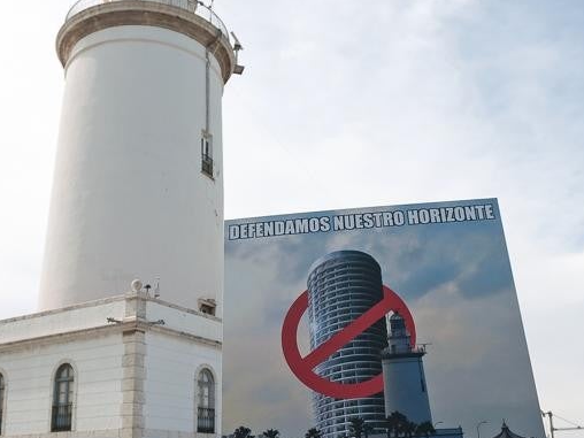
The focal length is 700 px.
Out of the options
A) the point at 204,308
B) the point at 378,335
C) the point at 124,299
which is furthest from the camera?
the point at 204,308

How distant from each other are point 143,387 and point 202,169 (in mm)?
9600

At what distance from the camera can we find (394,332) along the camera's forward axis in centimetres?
495

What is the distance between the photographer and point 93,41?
86.9 ft

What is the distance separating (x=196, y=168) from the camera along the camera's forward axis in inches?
1007

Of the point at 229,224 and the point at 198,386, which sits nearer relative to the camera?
the point at 229,224

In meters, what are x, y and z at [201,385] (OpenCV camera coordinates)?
(-2.79, 5.16, 21.04)

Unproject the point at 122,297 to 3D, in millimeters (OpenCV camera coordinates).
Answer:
(-4936, 2308, 20029)

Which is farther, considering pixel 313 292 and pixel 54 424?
pixel 54 424

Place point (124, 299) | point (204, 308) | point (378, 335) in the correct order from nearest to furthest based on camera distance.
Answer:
point (378, 335) < point (124, 299) < point (204, 308)

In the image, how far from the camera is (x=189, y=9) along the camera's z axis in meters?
27.8

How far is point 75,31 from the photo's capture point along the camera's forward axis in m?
27.1

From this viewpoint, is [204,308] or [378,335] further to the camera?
[204,308]

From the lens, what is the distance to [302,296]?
506 cm

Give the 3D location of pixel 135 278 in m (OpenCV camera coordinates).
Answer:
(-5.20, 2.02, 22.84)

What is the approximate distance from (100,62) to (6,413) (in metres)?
12.8

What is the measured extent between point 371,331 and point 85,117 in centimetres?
2231

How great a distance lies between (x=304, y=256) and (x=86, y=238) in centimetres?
1965

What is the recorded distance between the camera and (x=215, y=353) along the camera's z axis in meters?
21.7

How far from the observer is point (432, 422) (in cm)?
469

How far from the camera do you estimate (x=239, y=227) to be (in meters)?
5.28

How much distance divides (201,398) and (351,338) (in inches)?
670

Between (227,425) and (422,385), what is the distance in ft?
4.59
